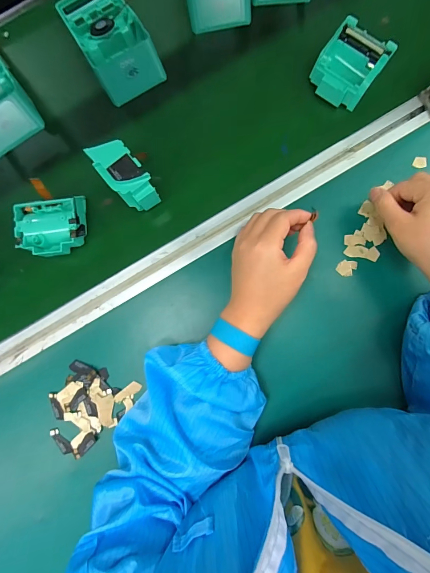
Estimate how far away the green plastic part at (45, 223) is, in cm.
38.8
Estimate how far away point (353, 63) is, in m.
0.370
